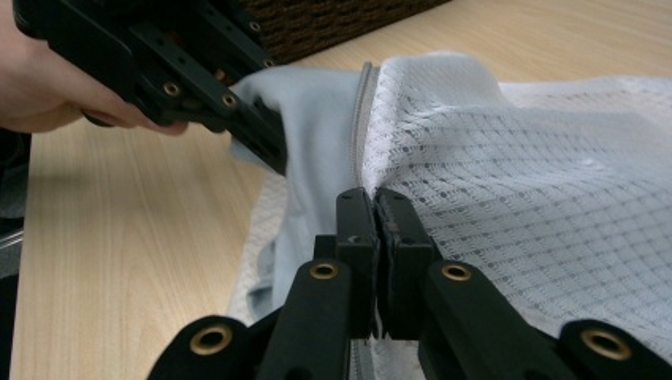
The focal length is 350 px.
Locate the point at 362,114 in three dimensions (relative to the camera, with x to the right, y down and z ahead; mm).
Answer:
(11, -31, 139)

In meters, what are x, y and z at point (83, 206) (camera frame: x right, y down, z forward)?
(-0.186, 0.011, 0.252)

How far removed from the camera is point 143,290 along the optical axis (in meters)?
0.200

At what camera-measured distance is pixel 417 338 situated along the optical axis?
7.7 cm

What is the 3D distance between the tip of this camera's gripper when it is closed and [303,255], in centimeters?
3.5

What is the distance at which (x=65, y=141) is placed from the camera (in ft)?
1.006

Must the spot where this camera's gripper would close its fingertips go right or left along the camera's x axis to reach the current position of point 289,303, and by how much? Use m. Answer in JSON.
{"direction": "left", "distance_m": 0.017}

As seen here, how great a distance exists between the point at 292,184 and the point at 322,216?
0.065 feet

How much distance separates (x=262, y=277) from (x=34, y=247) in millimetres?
168

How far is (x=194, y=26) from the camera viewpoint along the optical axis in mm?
158

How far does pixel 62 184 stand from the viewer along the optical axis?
27.0 cm

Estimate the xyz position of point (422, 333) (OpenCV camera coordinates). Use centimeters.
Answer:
(1.9, 3.0, 7.3)

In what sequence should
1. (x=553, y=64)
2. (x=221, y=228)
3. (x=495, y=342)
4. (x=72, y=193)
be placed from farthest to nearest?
(x=553, y=64) > (x=72, y=193) > (x=221, y=228) > (x=495, y=342)

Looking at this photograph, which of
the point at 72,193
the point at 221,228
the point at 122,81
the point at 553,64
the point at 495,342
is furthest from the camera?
the point at 553,64

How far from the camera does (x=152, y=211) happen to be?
0.240 m

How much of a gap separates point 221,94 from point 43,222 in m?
0.205

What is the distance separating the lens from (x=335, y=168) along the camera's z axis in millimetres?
134

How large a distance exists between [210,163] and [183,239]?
68 millimetres

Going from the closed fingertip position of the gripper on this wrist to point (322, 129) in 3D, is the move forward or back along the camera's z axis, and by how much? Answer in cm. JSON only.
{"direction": "forward", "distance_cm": 2.7}

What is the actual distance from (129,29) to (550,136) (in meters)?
0.198

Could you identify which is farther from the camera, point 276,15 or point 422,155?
point 276,15

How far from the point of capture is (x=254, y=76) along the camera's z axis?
5.94 inches

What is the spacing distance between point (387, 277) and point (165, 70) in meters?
0.118

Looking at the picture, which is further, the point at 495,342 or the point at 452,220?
the point at 452,220

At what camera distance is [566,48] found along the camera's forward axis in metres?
0.306

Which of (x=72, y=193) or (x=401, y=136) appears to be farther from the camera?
(x=72, y=193)

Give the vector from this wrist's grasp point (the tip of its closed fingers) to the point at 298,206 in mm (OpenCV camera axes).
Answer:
(-23, -2, 24)
